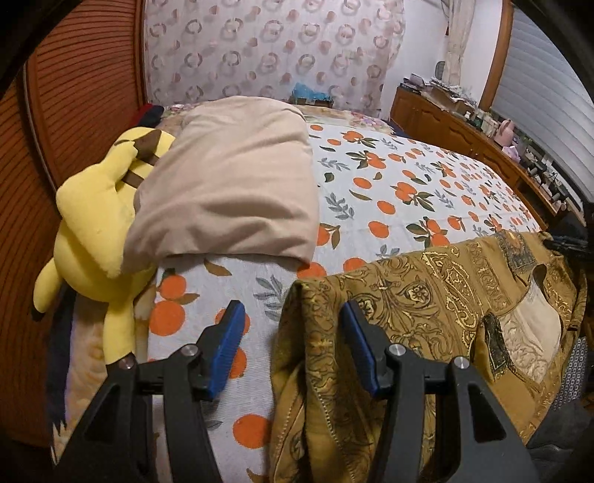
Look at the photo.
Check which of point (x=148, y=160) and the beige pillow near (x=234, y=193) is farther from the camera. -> Point (x=148, y=160)
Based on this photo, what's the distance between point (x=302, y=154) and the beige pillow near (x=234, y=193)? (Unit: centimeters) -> 9.8 centimeters
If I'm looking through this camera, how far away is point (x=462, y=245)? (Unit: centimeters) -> 17.7 centimeters
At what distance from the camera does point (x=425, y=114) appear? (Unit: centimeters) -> 148.8 centimeters
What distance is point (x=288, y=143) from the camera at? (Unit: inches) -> 8.6 inches
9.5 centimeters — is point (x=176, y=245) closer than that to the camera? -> No
